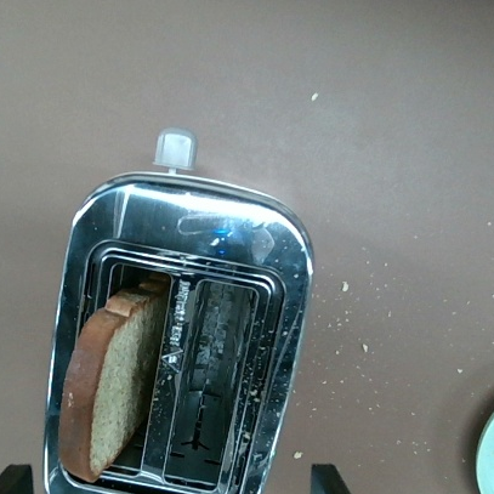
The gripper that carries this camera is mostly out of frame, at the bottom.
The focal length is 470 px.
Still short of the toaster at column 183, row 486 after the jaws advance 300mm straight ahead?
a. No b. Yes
a. No
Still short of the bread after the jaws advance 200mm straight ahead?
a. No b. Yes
a. No
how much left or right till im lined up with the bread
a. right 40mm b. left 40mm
b. left 40mm
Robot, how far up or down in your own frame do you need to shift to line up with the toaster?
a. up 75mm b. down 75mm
b. down 75mm
